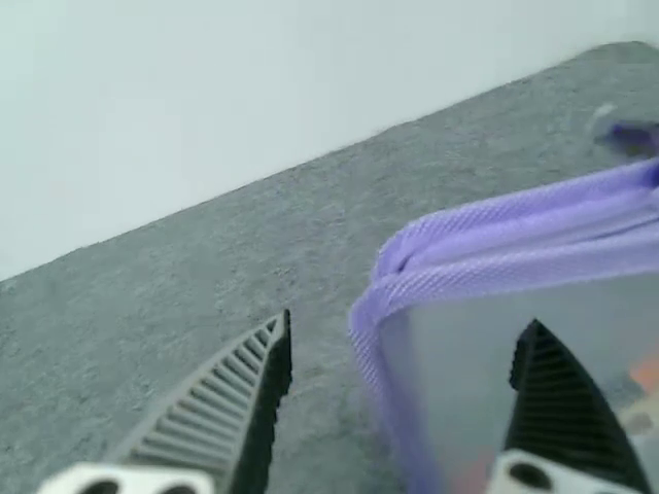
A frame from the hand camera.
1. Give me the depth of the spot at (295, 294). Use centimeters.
It's roughly 43 centimeters from the lens.
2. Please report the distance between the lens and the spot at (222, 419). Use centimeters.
It's roughly 9 centimeters from the lens.
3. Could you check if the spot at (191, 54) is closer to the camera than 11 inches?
no
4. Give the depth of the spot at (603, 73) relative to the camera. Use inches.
Its depth is about 26 inches.
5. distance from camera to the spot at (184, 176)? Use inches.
The depth is 22 inches.
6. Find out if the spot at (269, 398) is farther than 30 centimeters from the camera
no
